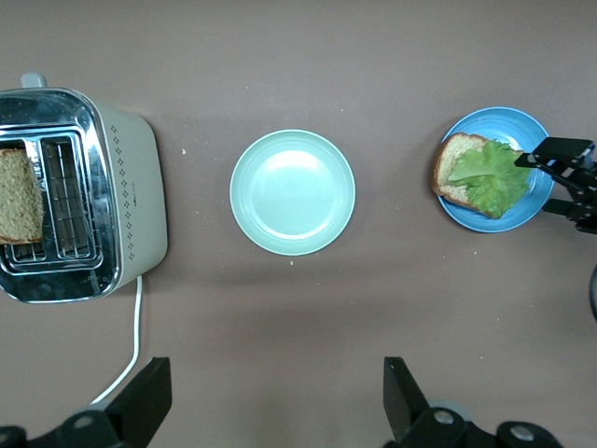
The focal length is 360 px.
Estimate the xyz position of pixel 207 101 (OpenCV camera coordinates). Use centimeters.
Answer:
(-14.9, -20.1, 57.1)

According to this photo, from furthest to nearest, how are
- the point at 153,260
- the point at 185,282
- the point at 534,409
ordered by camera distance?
the point at 534,409, the point at 185,282, the point at 153,260

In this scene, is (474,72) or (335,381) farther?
(335,381)

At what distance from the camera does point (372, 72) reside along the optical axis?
56.8cm

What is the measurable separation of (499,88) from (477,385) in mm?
511

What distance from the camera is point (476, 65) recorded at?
569 millimetres

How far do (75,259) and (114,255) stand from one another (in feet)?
0.15

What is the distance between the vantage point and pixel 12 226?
400mm

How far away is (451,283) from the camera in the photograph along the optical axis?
618 mm

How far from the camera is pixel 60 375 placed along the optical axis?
63.1cm

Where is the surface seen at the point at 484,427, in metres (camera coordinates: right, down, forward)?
(0.336, 0.367, 0.657)

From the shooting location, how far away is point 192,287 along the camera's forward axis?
0.61 metres

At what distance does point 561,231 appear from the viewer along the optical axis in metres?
0.61

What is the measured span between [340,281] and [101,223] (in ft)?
1.22

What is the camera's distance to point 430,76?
0.57 m

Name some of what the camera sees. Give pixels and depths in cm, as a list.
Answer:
- toaster [130, 186]: 45.9 cm

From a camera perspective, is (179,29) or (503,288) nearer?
(179,29)

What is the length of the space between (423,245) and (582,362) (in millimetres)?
367
